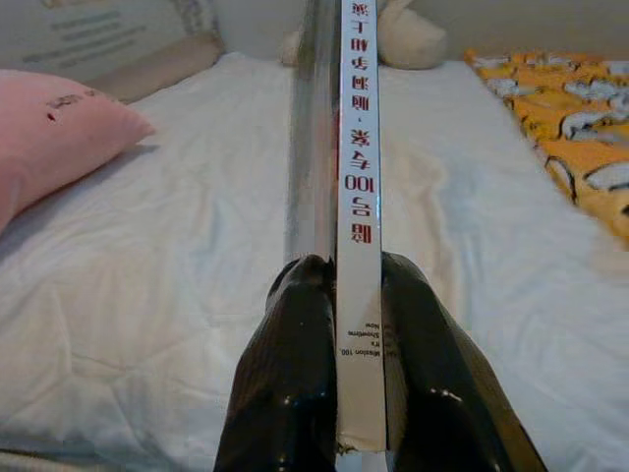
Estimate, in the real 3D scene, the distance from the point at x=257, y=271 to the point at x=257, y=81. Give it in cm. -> ~75.7 cm
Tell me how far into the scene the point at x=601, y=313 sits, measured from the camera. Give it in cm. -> ~32.8 cm
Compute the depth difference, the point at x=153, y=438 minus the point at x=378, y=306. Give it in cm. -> ~20.0 cm
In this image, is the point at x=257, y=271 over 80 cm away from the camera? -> no
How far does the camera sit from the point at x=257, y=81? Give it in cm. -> ~100.3 cm
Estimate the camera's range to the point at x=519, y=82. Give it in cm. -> ~93.2 cm
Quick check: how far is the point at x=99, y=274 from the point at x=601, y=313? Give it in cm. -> ~44.3 cm
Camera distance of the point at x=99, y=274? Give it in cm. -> ~37.2 cm
